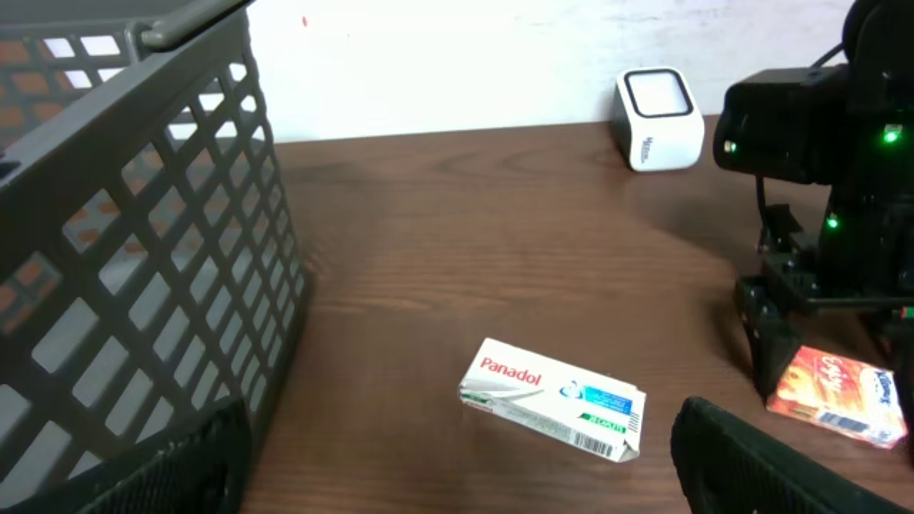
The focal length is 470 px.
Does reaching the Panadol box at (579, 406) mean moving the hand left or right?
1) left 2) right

2

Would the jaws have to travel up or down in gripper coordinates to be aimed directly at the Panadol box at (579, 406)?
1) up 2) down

2

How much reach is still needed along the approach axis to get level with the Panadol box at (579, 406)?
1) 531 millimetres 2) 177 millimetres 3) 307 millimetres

2

